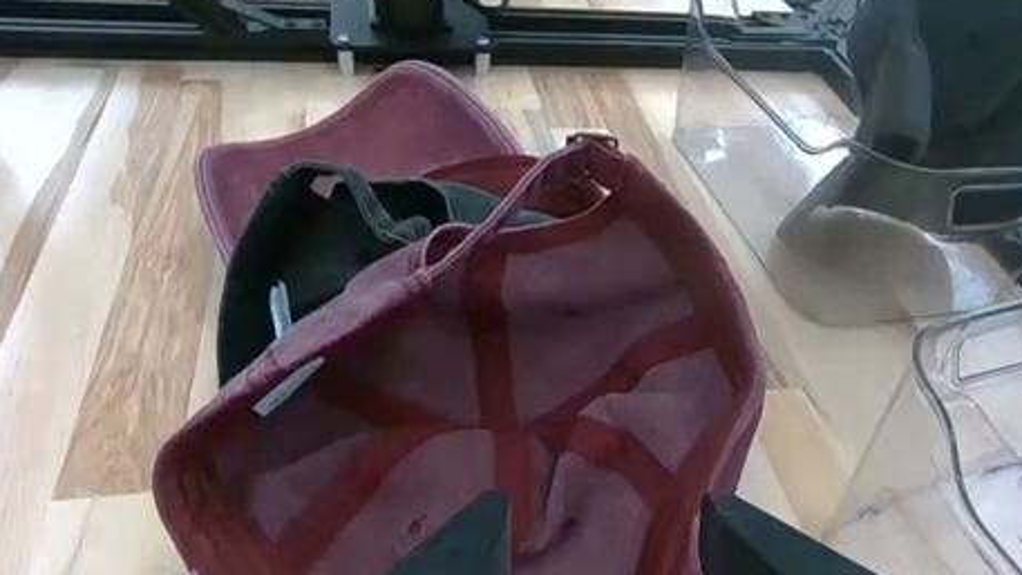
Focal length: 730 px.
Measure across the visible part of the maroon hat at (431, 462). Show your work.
Actual span ≈ 18.3 cm
Opposite edges: (160, 460), (741, 466)
Apparent span = sqrt((741 - 160)^2 + (466 - 460)^2) = 581 px
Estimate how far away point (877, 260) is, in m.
0.455
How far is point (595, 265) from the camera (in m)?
0.273
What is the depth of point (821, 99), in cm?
61.8
